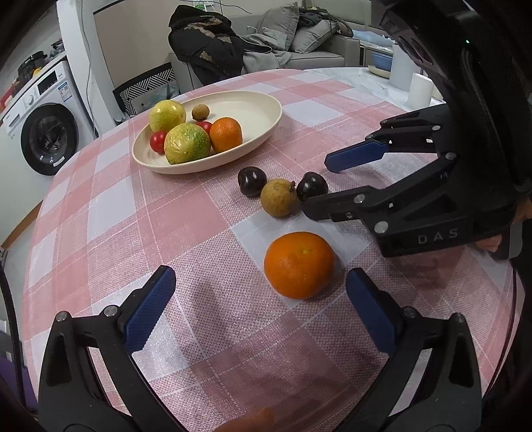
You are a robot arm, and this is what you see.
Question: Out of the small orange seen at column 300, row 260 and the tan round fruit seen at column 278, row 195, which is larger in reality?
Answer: The small orange

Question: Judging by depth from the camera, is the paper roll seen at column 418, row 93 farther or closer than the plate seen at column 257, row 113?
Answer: Farther

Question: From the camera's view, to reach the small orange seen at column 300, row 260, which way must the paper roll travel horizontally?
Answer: Left

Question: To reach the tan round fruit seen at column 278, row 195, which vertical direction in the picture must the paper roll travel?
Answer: Down

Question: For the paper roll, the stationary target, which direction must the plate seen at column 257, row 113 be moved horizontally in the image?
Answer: Right

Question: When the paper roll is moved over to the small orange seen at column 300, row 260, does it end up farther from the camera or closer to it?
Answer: Closer

